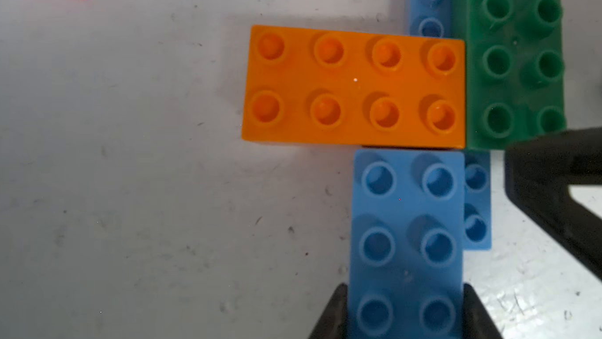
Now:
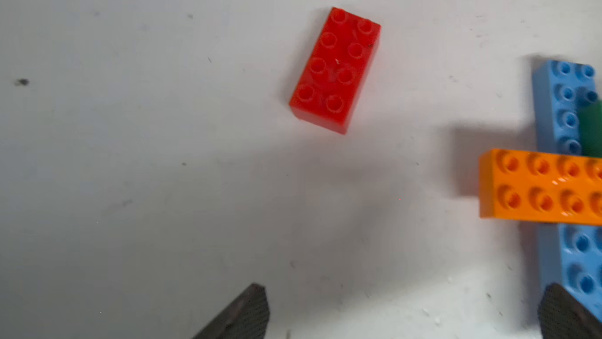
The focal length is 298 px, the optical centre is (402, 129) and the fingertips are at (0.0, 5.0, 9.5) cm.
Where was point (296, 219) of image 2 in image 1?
out of view
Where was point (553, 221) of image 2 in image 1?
[344, 145]
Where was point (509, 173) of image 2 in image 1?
[265, 63]
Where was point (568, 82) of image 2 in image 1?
out of view
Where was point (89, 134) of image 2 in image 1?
out of view
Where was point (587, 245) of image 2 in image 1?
[391, 181]
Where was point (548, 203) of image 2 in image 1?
[333, 114]
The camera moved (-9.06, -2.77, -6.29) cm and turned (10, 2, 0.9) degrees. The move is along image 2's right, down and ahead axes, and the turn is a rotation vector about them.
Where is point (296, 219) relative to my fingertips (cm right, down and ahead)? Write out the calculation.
Same point in image 1: out of view, so can't triangulate
Estimated depth ≈ 16.1 cm
Right of the camera ≈ -5.7 cm
Down from the camera ≈ 4.5 cm
From the fingertips = (right, down, depth) - fingertips = (-5.7, 4.5, 16.1) - (0.0, 5.0, 9.5) = (-5.7, -0.5, 6.6) cm
Between the fingers? no
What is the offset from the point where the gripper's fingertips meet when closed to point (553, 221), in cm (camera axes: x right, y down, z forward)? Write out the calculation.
Same point in image 1: (344, 145)
Lens distortion: small
Corrected for the turn = (344, 145) rotated by (-10, -2, -0.9) degrees = (332, 200)
Parallax in x = 332 - 553 = -221 px
Pixels from centre = 332 - 402 = -70 px
Depth = (focal length × move right - pixels from centre × move ahead) / parallax = (298 × (-9.06) - (-70) × (-6.29)) / (-221) = (-2699.88 - 440.3) / (-221) = -3140.18 / (-221) = 14.2 cm
Right of the camera ≈ 7.2 cm
Down from the camera ≈ 4.1 cm
From the fingertips = (right, down, depth) - fingertips = (7.2, 4.1, 14.2) - (0.0, 5.0, 9.5) = (7.2, -0.9, 4.7) cm
Between the fingers? no
